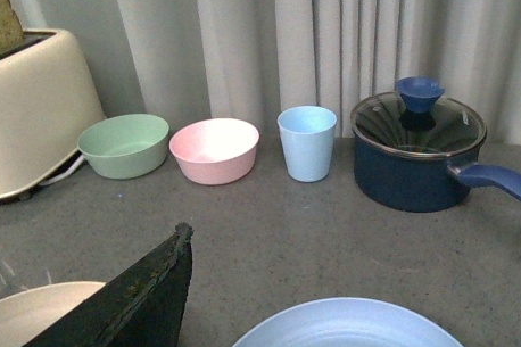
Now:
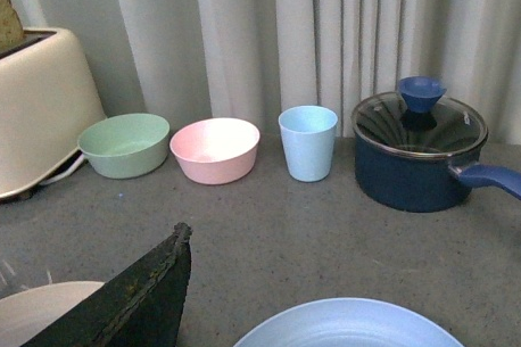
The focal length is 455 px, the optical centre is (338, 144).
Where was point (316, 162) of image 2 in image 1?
[315, 162]
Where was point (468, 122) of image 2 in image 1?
[466, 122]
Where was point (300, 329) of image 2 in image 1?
[300, 329]
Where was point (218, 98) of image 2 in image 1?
[218, 99]
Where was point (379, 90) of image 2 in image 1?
[378, 90]
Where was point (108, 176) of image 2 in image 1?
[108, 177]
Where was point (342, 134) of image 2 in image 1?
[342, 135]
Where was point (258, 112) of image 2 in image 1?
[258, 112]
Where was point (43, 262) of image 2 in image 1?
[43, 262]
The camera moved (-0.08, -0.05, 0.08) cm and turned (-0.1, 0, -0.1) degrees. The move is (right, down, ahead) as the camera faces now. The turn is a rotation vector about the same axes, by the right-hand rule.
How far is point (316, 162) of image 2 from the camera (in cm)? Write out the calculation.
Same point in image 1: (315, 162)
Lens distortion: small
With the camera's turn undone = (315, 162) rotated by (0.1, 0, 0.1) degrees = (315, 161)
Parallax in x = 315 − 316 = -1 px, too small to triangulate
Depth ≈ 58.7 cm
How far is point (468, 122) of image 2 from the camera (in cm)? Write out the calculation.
Same point in image 1: (466, 122)
Lens distortion: small
With the camera's turn undone = (466, 122) rotated by (0.1, 0, 0.1) degrees = (466, 121)
Parallax in x = 466 − 468 = -2 px, too small to triangulate
Depth ≈ 56.8 cm
